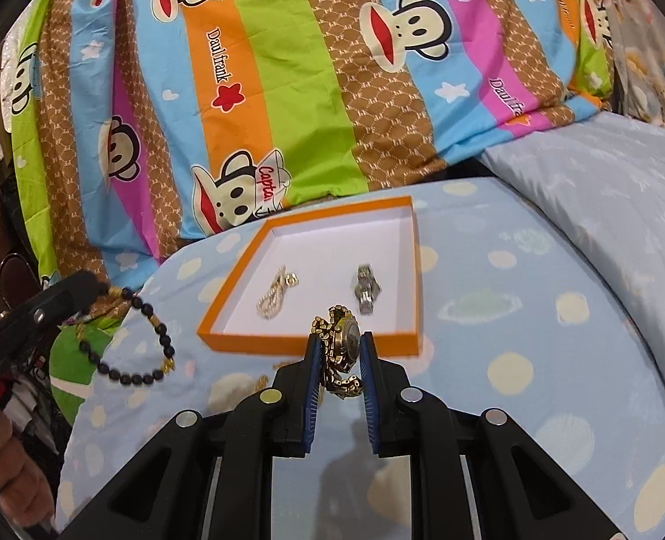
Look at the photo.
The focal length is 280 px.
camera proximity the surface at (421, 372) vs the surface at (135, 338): the surface at (421, 372)
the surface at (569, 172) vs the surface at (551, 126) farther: the surface at (551, 126)
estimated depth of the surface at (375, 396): 0.079 m
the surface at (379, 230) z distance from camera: 0.344 m
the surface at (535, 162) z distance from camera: 0.298 m
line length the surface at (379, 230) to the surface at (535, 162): 0.259 m
